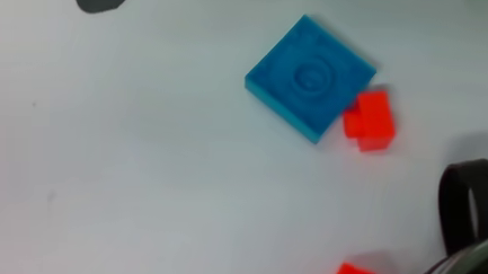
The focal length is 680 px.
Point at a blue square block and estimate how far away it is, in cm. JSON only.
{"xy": [310, 78], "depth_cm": 22.3}
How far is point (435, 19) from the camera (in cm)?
24.9
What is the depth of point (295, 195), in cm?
22.0
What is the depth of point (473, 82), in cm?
24.0
